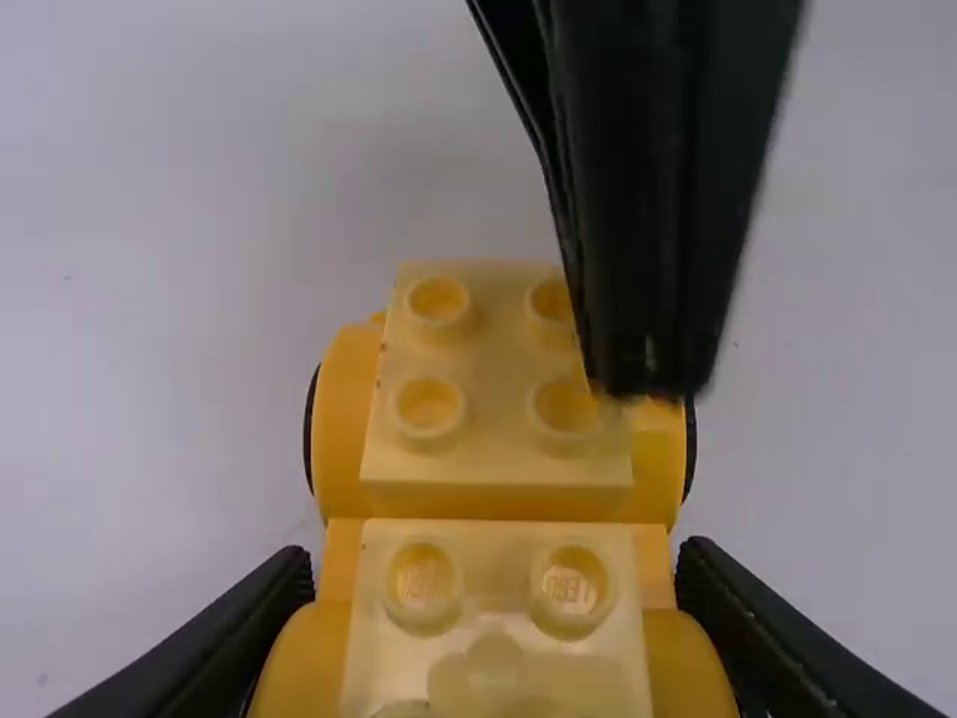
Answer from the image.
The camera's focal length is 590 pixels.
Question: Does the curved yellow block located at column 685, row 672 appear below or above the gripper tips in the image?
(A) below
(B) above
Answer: A

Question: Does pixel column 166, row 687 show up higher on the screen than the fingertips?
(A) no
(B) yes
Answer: A

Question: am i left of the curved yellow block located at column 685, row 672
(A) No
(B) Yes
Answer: B

